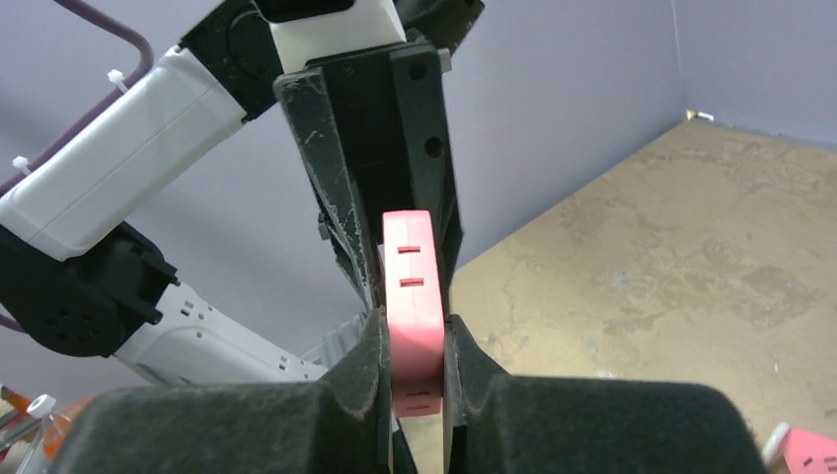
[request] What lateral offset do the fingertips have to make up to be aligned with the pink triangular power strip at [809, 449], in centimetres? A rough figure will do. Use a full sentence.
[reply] The horizontal offset in the image from the tool tip to the pink triangular power strip at [809, 449] is 31 centimetres right.
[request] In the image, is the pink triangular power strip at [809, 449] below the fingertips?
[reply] Yes.
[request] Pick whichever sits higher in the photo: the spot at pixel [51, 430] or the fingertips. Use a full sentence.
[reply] In the photo, the fingertips appear higher than the spot at pixel [51, 430].
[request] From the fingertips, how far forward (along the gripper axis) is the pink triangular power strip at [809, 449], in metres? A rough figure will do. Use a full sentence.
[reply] The fingertips would draw even with the pink triangular power strip at [809, 449] after a forward move of 0.03 metres.
